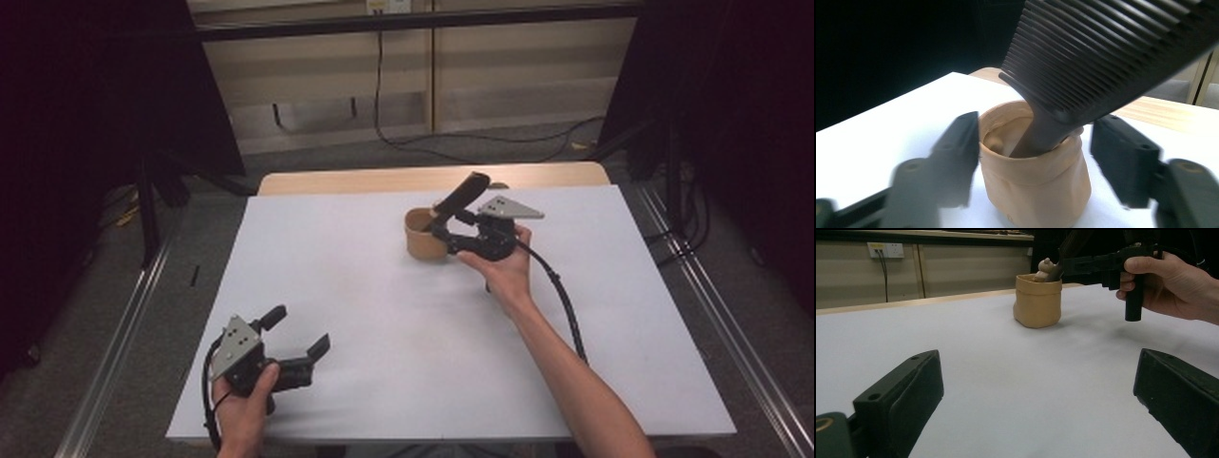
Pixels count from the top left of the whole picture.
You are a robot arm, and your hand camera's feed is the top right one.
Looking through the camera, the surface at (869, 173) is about 241 mm away.
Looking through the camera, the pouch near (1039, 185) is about 120 mm away.
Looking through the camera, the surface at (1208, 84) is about 1073 mm away.
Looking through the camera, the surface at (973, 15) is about 1210 mm away.
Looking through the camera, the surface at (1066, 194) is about 132 mm away.
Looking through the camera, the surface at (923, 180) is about 64 mm away.
